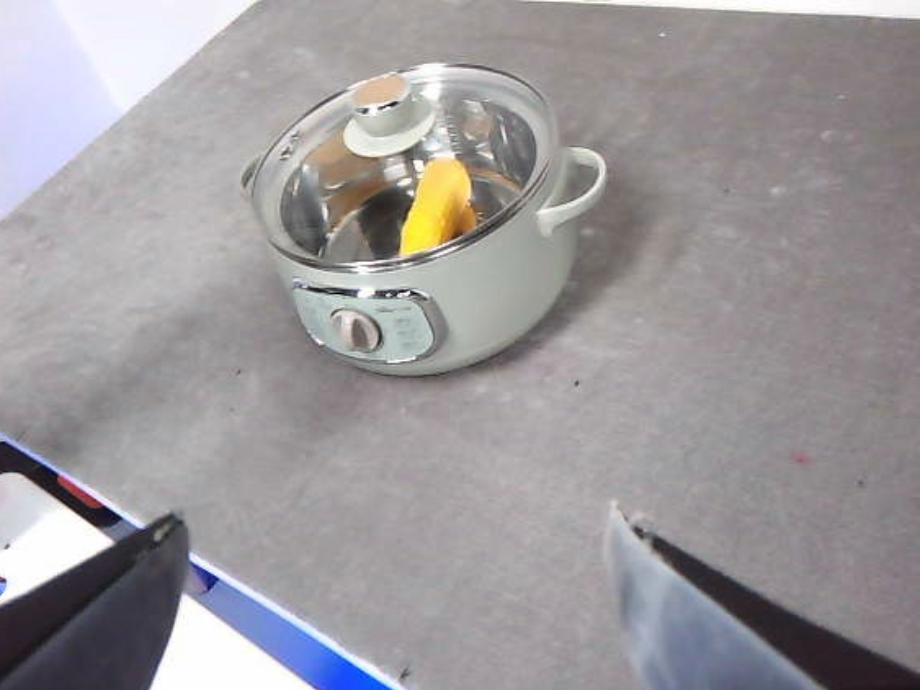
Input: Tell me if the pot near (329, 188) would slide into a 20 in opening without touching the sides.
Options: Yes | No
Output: Yes
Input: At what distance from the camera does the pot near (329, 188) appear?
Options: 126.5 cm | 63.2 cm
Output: 63.2 cm
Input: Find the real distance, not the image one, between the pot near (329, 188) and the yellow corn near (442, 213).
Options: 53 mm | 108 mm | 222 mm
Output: 108 mm
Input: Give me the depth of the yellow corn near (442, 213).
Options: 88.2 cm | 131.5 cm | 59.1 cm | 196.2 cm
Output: 59.1 cm
